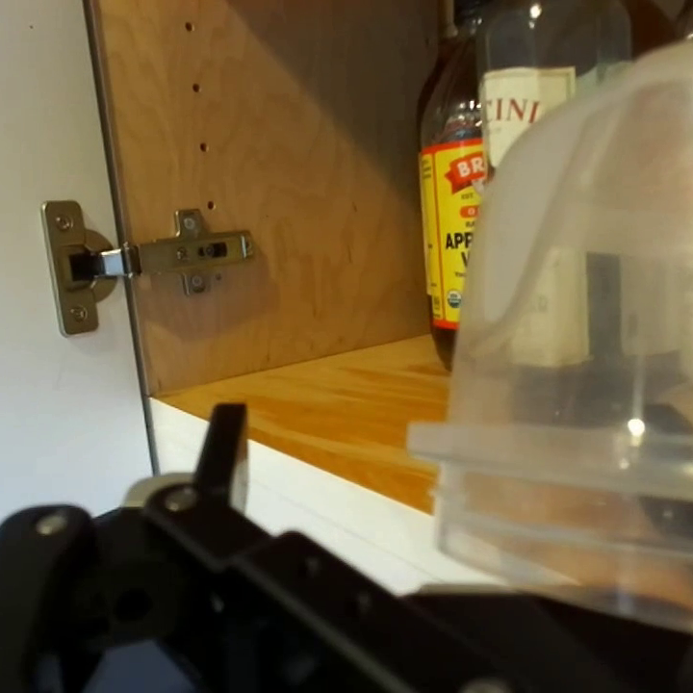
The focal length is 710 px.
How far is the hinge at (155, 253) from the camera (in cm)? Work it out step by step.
Real size ≈ 11.1 cm
Opposite edges: (51, 269), (251, 239)
Size in pixels = √((251 - 51)² + (269 - 239)²) = 202 px
Depth = focal length × real size / size in pixels = 710 × 11.1 / 202 = 39.0 cm
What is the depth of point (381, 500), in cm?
21.9
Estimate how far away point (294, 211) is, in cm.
42.9
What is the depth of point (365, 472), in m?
0.240
